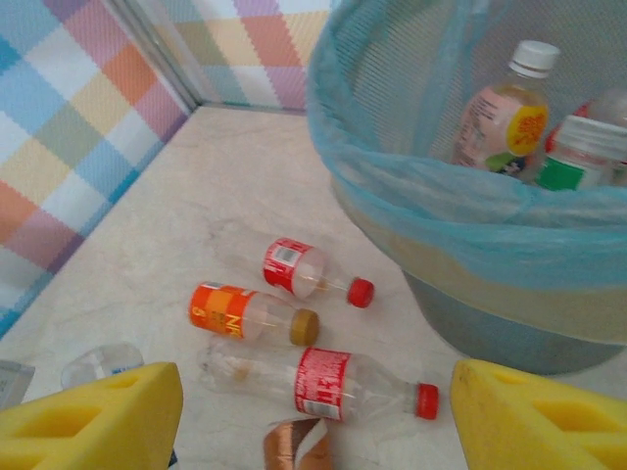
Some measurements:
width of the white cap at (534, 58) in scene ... 3.0 centimetres
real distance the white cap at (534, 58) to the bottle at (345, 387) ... 31.2 centimetres
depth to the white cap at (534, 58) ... 29.2 centimetres
